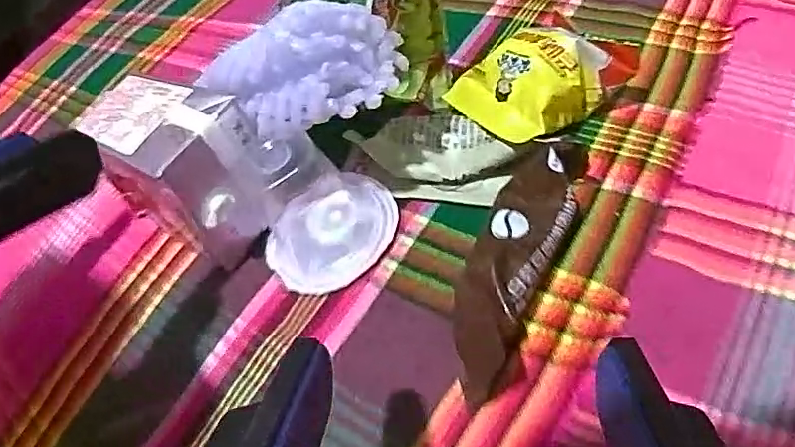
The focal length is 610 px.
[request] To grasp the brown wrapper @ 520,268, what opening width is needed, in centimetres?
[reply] 2.3 cm.
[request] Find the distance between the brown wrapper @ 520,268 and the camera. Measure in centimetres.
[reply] 16.4 cm.
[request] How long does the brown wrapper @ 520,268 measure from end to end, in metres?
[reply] 0.075 m.
